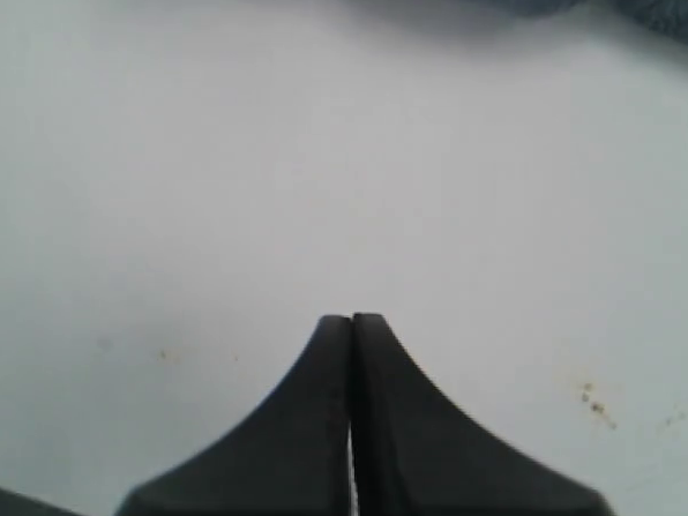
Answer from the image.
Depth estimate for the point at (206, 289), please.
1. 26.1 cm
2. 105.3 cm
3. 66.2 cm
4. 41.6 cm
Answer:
1.
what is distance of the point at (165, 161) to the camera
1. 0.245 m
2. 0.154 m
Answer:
1.
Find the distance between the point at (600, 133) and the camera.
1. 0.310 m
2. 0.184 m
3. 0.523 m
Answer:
2.
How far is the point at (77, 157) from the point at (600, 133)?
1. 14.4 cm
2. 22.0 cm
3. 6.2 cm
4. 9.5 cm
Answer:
2.
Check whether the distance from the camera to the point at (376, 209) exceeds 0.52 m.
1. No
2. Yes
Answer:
1.
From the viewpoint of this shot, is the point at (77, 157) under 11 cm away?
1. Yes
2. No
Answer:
2.
